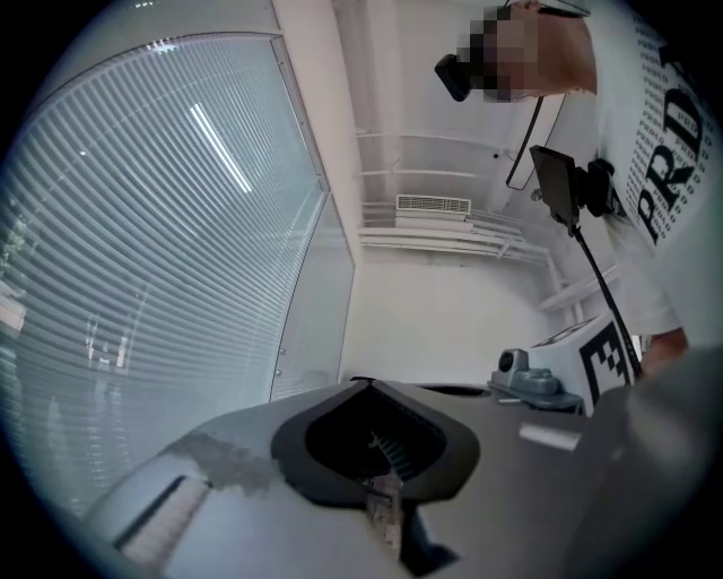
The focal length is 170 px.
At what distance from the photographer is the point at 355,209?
6.232 feet

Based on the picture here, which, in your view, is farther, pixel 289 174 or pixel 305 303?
pixel 305 303

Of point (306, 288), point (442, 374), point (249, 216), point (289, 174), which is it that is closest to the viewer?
point (249, 216)

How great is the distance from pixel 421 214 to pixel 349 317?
1.555 metres

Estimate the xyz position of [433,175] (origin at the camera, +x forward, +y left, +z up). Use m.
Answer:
(1.831, -0.876, 1.456)

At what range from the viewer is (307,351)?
1070mm

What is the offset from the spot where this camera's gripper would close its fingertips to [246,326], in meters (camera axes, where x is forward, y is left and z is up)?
(0.459, 0.453, -0.082)

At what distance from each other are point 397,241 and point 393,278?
0.512 metres

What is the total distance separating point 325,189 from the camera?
1.137 metres

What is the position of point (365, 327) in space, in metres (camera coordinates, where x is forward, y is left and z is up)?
(2.079, -0.020, -0.453)

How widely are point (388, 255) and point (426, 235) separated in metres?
0.654

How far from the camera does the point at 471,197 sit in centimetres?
197.2

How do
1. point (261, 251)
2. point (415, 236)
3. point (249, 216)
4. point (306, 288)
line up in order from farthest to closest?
point (415, 236) → point (306, 288) → point (261, 251) → point (249, 216)

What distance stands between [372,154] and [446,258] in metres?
1.804

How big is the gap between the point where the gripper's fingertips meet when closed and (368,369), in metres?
1.996

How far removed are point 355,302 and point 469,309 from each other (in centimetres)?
157.5

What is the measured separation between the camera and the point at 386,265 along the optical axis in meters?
2.422

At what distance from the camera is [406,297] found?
2.223m

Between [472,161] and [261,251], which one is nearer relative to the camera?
[261,251]

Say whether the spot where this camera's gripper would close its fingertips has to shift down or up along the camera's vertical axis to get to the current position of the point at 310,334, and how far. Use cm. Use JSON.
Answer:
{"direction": "down", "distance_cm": 23.7}

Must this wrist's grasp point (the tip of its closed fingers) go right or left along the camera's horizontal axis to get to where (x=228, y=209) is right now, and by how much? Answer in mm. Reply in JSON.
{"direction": "left", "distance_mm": 448}

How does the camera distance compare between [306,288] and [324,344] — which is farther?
[324,344]

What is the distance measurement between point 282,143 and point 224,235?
1.827 ft

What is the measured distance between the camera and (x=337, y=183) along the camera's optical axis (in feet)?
4.209

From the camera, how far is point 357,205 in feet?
6.467

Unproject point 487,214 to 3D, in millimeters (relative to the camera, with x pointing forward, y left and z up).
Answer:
(1999, -1759, 1092)

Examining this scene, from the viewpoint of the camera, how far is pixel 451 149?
1511 mm
